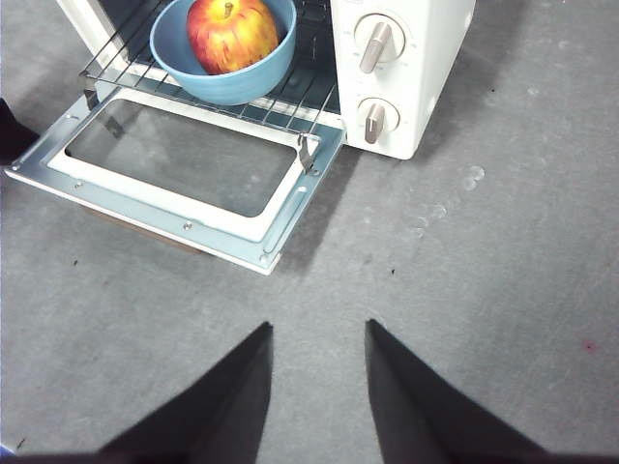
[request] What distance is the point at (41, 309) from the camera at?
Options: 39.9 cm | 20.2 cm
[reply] 39.9 cm
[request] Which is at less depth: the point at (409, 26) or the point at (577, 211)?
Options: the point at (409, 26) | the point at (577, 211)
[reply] the point at (409, 26)
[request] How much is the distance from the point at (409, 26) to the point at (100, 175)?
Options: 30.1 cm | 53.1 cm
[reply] 30.1 cm
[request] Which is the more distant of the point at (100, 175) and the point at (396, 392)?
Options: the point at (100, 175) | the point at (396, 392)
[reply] the point at (100, 175)
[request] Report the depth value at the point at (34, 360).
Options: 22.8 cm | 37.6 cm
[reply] 37.6 cm
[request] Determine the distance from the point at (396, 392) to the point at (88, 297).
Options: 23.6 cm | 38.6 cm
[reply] 38.6 cm
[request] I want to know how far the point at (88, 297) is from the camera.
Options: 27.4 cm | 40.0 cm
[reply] 40.0 cm
